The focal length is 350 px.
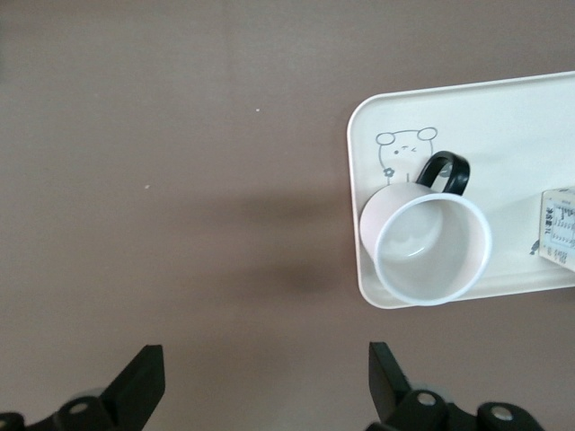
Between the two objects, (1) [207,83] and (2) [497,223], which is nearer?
(1) [207,83]

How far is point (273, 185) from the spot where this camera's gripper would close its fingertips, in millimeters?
205

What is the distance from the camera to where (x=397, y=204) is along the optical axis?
11.02 inches

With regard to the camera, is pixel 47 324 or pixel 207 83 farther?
pixel 47 324

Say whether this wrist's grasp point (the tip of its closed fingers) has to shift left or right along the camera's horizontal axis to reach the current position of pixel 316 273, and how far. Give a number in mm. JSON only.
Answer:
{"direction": "right", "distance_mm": 38}

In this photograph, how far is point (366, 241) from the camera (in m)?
0.33

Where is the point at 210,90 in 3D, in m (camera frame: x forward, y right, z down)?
(0.321, -0.074, -0.120)

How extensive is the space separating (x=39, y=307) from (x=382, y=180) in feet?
1.27

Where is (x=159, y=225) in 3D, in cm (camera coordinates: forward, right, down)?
(35.4, -13.3, 0.7)

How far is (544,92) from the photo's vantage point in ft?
1.07

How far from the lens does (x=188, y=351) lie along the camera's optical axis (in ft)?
1.29

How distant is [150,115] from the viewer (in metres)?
0.33

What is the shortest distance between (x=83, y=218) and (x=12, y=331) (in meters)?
0.16

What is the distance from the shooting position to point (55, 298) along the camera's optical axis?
37.2 centimetres

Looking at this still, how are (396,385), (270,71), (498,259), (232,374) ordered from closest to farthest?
(396,385) < (270,71) < (498,259) < (232,374)

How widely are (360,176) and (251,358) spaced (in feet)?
0.78

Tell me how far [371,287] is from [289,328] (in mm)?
101

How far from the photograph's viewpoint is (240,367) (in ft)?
1.31

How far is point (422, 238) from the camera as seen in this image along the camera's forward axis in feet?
1.19

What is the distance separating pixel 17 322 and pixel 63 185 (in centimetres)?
16.9

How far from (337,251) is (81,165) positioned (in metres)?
0.27

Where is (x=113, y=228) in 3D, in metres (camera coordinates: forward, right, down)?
(0.353, -0.180, 0.009)

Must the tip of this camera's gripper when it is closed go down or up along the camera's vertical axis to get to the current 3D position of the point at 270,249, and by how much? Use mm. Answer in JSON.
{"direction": "up", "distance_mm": 31}

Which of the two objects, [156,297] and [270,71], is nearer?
[270,71]

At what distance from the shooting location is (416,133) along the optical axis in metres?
0.33

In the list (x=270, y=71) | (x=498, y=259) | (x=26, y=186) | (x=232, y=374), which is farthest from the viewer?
(x=232, y=374)

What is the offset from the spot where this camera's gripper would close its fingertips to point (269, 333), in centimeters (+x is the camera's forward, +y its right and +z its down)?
(22.4, -1.3, 6.5)
